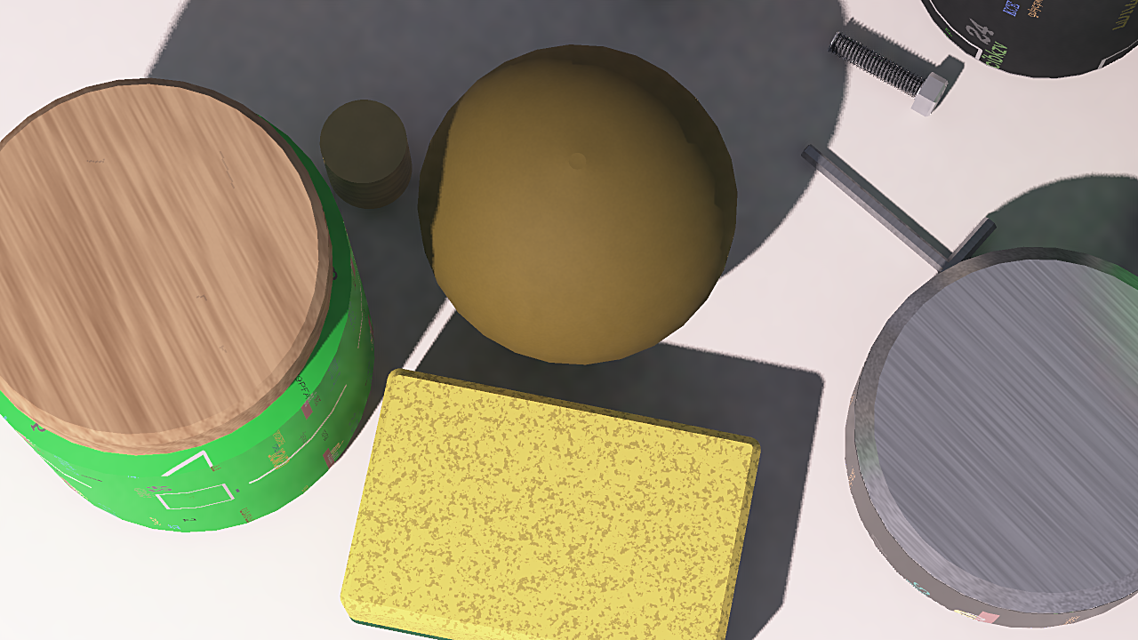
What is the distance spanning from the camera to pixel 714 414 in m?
0.724

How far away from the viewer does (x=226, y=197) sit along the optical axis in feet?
2.075

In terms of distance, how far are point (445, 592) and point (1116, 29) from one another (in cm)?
20.3

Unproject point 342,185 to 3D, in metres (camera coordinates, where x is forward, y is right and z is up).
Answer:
(0.720, -0.054, 0.032)

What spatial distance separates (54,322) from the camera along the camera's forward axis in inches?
24.67

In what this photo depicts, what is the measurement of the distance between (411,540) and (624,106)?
11.0 cm

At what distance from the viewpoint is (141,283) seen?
0.628 meters

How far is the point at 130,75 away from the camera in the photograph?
29.28 inches

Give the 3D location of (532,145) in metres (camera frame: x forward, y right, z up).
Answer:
(0.664, -0.008, 0.038)

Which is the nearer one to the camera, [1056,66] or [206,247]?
[206,247]

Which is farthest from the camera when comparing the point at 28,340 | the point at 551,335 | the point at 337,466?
the point at 337,466

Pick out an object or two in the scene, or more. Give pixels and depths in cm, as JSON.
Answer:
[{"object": "hex key", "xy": [893, 220], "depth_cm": 73.1}, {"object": "ball", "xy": [577, 204], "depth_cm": 66.1}]

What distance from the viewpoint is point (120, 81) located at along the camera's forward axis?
0.640m

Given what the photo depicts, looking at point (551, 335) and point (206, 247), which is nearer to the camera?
point (206, 247)

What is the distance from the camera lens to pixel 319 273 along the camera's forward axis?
2.065 feet

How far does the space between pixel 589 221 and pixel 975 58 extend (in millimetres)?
129

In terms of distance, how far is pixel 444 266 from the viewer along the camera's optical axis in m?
0.682
